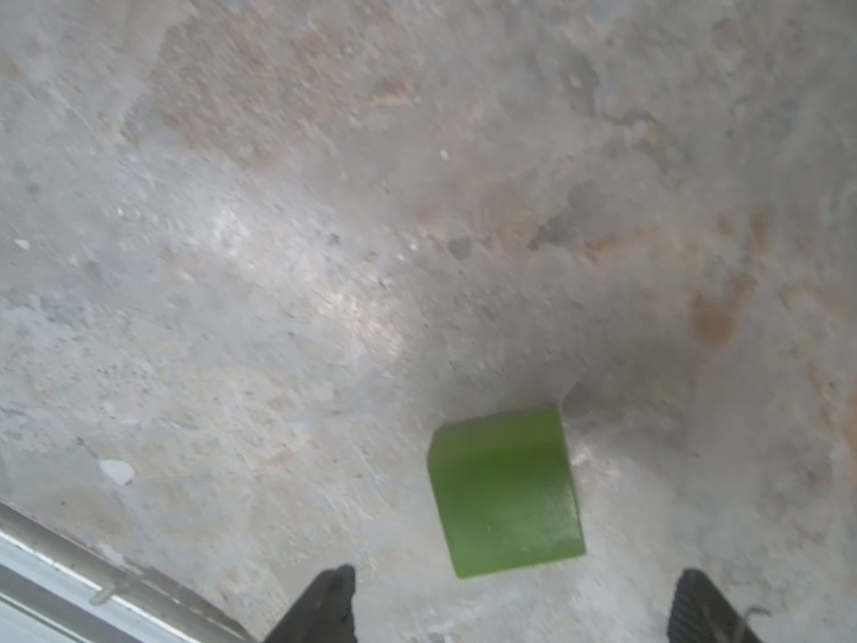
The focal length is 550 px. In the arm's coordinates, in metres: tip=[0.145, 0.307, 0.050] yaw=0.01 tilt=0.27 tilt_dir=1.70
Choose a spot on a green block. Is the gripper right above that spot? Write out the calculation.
Green block: at (501, 477)
Where the gripper would land: (517, 506)
Error right in the picture ≈ -0.003 m
Error up in the picture ≈ 0.007 m
Picture right, in the arm's axes = (cos(yaw), sin(yaw)) = (cos(0.01), sin(0.01)) = (1.000, 0.010)
Picture up, in the arm's axes = (-sin(yaw), cos(yaw)) = (-0.010, 1.000)
Move = error right · picture right + error up · picture up = -0.003 · (1.000, 0.010) + 0.007 · (-0.010, 1.000) = (-0.003, 0.007) m
New position = tip + move = (0.145, 0.307) + (-0.003, 0.007) = (0.142, 0.314) m
Length of the move = √((-0.003)² + 0.007²) = 0.008 m
Lined up (within 0.02 m)? 0.008 < 0.02, so yes
